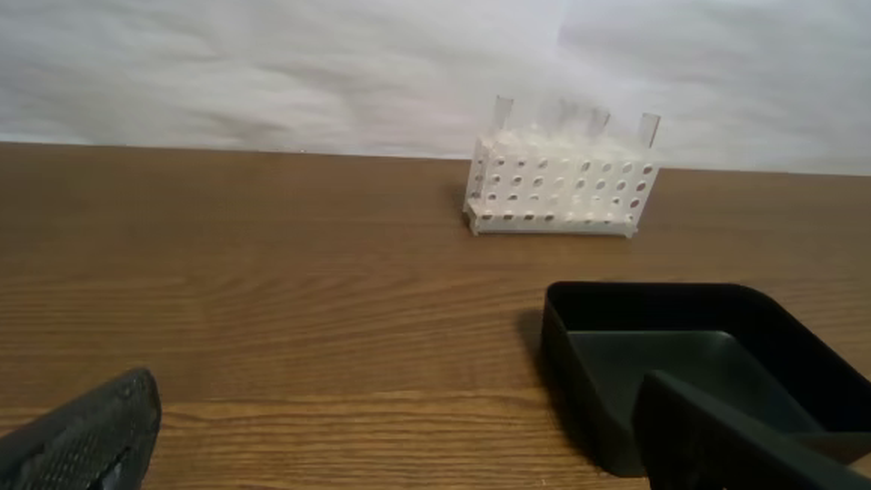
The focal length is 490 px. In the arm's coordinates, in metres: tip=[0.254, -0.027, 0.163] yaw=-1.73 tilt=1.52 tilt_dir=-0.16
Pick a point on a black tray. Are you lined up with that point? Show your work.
Black tray: pixel (709, 332)
Going straight down, the gripper lands: below the image
Error right in the image ≈ 0.263 m
Error up in the image ≈ 0.236 m
Image right, in the arm's axes = (cos(yaw), sin(yaw)) = (cos(-1.73), sin(-1.73)) = (-0.159, -0.987)
Image up, in the arm's axes = (-sin(yaw), cos(yaw)) = (0.987, -0.159)
Move = error right * image right + error up * image up = 0.263 * (-0.159, -0.987) + 0.236 * (0.987, -0.159) = (0.191, -0.297) m
Target = tip + move = (0.254, -0.027) + (0.191, -0.297) = (0.445, -0.324) m
Distance to move = sqrt(0.191^2 + (-0.297)^2) = 0.353 m
Lined up (within 0.02 m)? 0.353 >= 0.02, so no
